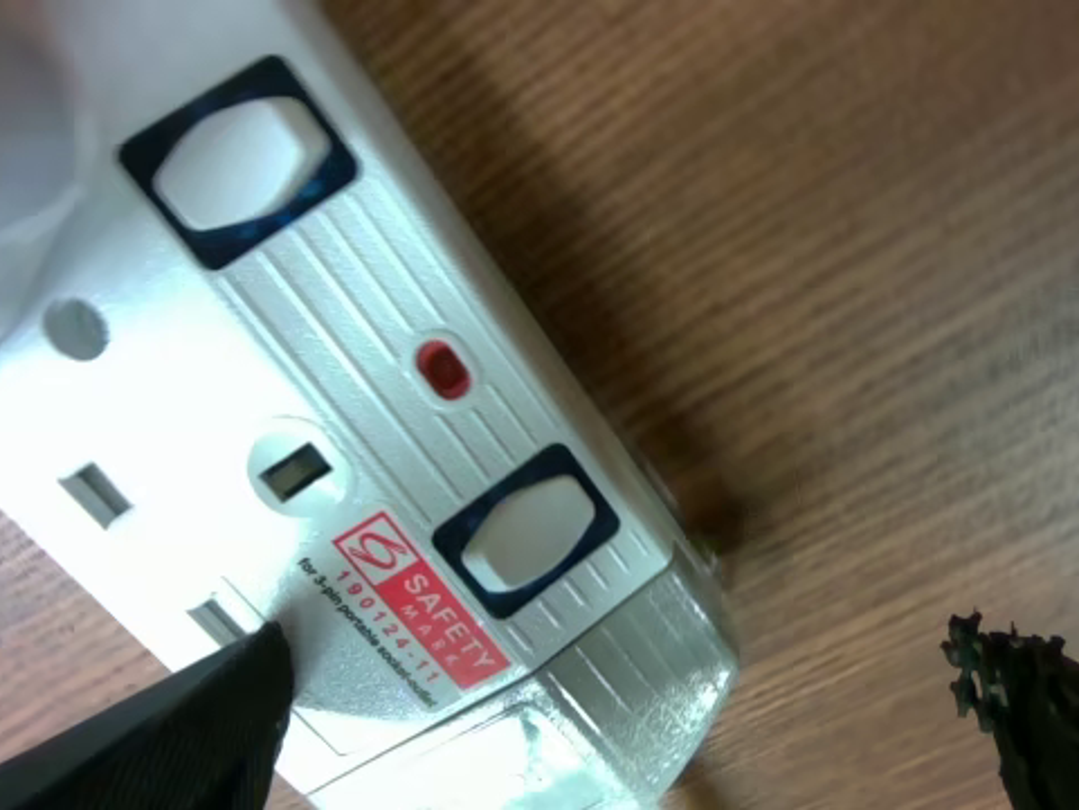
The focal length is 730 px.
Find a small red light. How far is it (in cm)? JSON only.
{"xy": [437, 361], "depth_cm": 8.8}
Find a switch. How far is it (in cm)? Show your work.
Position in the image: (237, 169)
Opposite edges: (178, 217), (307, 108)
Apparent size = √((307 − 178)² + (217 − 108)²) = 169 px
Real size ≈ 1.8 cm
Distance = focal length × real size ÷ apparent size = 730 × 1.8 ÷ 169 = 7.8 cm
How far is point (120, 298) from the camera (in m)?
0.081
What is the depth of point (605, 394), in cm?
11.1
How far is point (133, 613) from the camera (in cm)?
9.6
